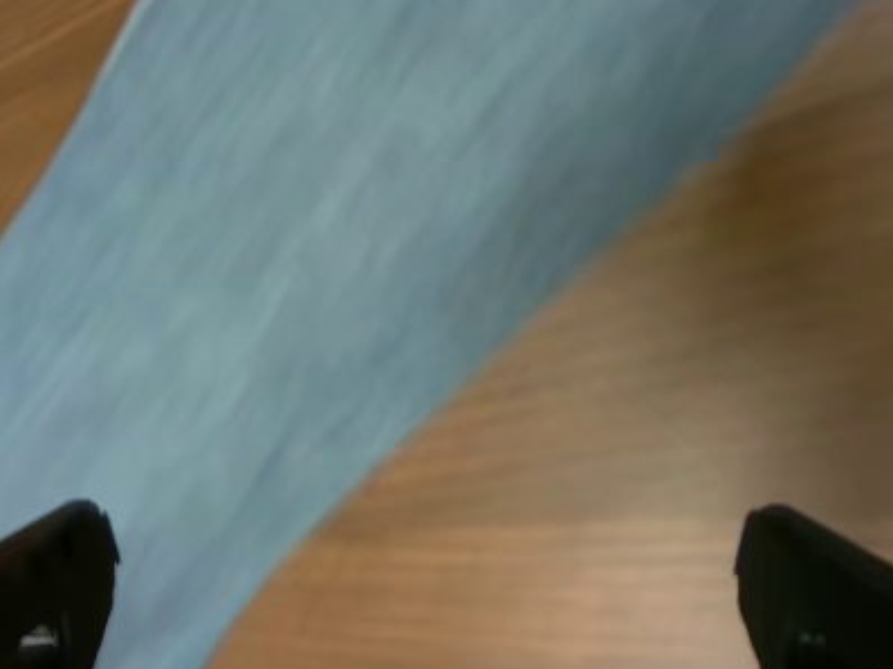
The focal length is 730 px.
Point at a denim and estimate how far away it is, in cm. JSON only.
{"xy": [434, 66], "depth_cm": 22.2}
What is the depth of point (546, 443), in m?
0.242
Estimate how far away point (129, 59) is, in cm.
26.3
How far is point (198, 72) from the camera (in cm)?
25.4
